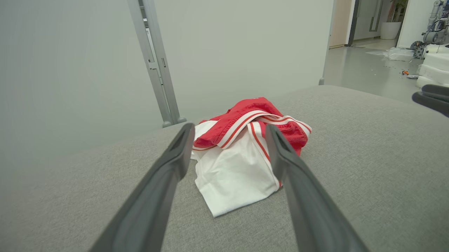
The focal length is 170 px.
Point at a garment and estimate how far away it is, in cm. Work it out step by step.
Pixel: (236, 181)
Opposite edges: (196, 179), (304, 122)
Apparent size = √((304 − 196)² + (179 − 122)²) = 122 px
Real size ≈ 18.1 cm
Depth = focal length × real size ÷ apparent size = 170 × 18.1 ÷ 122 = 25.2 cm
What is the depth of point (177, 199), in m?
0.238
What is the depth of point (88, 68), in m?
0.565
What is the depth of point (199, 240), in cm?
19.2
